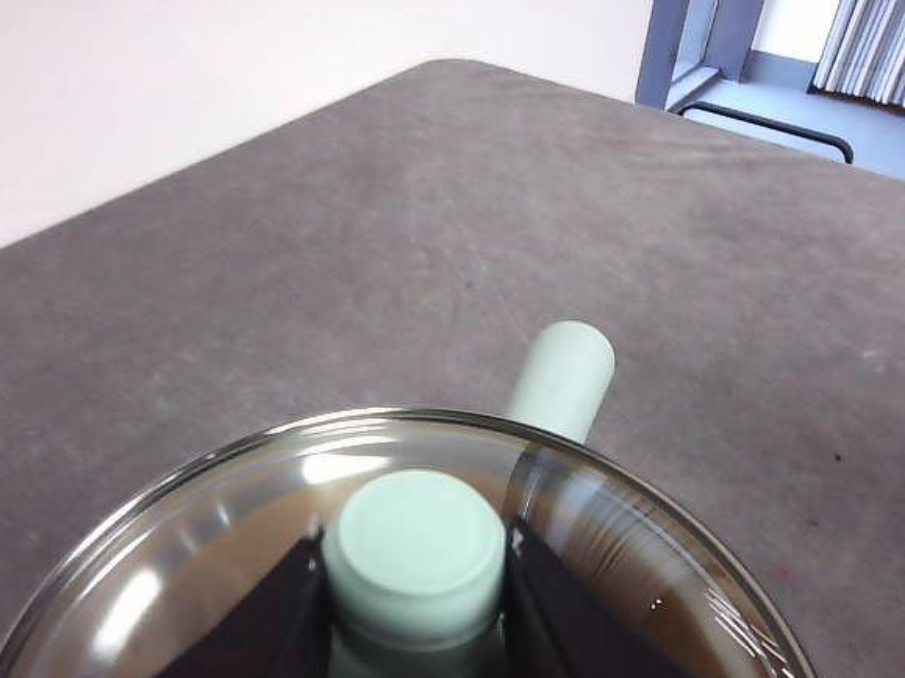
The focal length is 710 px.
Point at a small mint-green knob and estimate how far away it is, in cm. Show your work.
Location: (413, 547)
Edge pixels: (413, 471), (413, 650)
Size in pixels = 650 − 471 = 179 px
Physical size ≈ 2.8 cm
Distance = focal length × physical size / size in pixels = 710 × 2.8 / 179 = 11.1 cm
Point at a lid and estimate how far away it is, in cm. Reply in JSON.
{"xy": [157, 577], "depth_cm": 16.3}
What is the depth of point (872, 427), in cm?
40.1
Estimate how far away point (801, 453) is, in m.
0.39
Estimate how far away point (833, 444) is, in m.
0.39
